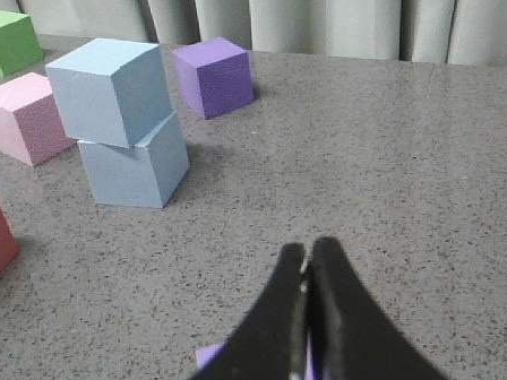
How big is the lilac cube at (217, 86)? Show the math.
Real size: about 8.0 cm
Endpoints: (206, 41), (224, 112)
Size in pixels = sqrt((224 - 206)^2 + (112 - 41)^2) = 73 px
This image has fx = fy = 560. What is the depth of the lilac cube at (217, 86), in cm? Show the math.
Distance from the camera = focal length * real size / size in pixels = 560 * 8.0 / 73 = 61.4 cm
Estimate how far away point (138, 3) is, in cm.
78.0
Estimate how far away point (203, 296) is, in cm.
37.2
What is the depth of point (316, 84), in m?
0.637
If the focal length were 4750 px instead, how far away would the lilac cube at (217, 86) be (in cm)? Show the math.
Distance from the camera = focal length * real size / size in pixels = 4750 * 8.0 / 73 = 520.5 cm
